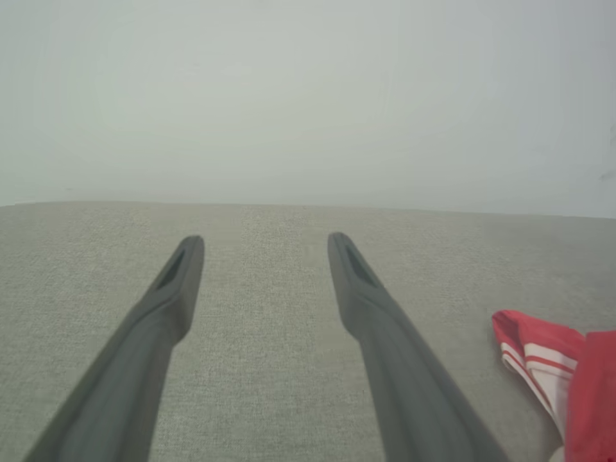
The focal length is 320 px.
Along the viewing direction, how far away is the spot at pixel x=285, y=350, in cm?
22.8 centimetres
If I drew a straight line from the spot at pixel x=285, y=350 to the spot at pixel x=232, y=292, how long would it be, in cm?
7.3 centimetres
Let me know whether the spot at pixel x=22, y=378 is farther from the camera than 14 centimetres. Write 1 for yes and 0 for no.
1
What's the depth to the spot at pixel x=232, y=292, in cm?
27.1 centimetres
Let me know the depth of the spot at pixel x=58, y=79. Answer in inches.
17.9 inches
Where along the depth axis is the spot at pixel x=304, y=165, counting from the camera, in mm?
586 millimetres
